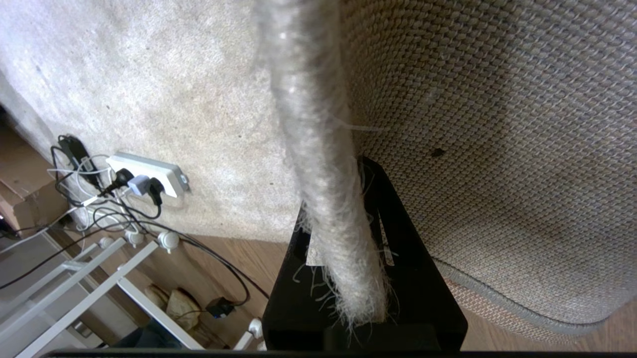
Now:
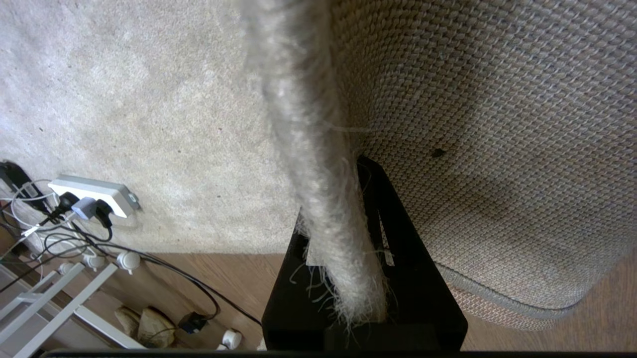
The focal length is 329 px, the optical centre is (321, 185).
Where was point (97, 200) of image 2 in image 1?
[151, 178]
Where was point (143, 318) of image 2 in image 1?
[172, 298]
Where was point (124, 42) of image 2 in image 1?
[205, 27]
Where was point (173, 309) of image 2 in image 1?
[203, 292]
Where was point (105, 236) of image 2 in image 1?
[153, 214]
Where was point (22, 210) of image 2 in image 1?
[75, 182]
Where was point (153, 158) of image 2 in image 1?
[211, 141]
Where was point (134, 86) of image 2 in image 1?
[206, 70]
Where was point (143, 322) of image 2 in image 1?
[171, 302]
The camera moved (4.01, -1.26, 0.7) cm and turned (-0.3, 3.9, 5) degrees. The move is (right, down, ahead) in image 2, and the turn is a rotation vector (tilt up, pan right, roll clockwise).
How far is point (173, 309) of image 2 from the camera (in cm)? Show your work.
In image 1: (203, 292)
Lens distortion: small
Corrected for the turn = (203, 292) rotated by (0.3, -3.9, -5) degrees = (187, 304)
Parallax in x = 187 - 173 = 14 px
Pixels from centre = 187 - 321 = -134 px
Depth = (focal length * move right - pixels from centre * move ahead) / parallax = (329 * 4.01 - (-134) * 0.7) / 14 = (1319.29 - (-93.8)) / 14 = 1413.09 / 14 = 100.9 cm
